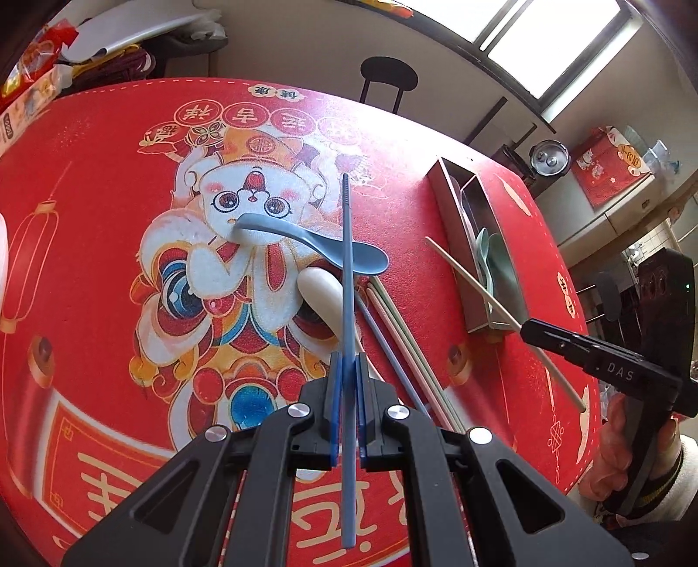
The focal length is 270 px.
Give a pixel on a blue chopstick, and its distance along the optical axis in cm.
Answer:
[347, 262], 14.9 cm

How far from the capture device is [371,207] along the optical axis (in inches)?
12.30

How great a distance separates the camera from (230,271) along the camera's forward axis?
0.215 m

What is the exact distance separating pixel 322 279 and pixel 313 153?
0.194m

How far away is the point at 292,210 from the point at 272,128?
6.21 inches

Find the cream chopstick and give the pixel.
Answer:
(488, 296)

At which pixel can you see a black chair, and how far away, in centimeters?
(391, 79), 74.2 centimeters

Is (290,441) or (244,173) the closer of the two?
(290,441)

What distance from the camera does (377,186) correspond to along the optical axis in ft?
1.103

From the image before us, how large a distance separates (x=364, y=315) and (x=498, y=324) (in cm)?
14.9

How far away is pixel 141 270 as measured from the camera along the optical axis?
181 millimetres

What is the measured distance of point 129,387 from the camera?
14.3cm

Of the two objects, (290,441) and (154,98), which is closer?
(290,441)

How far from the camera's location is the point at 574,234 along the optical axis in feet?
4.229

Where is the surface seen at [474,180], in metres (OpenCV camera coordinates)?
(0.221, -0.191, 0.402)

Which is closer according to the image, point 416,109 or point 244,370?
point 244,370

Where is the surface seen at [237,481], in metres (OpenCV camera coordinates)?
(-0.033, 0.057, 0.060)

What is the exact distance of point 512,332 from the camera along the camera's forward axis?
1.018 feet

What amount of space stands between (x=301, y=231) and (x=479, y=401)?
0.258 m

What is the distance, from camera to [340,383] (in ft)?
0.321
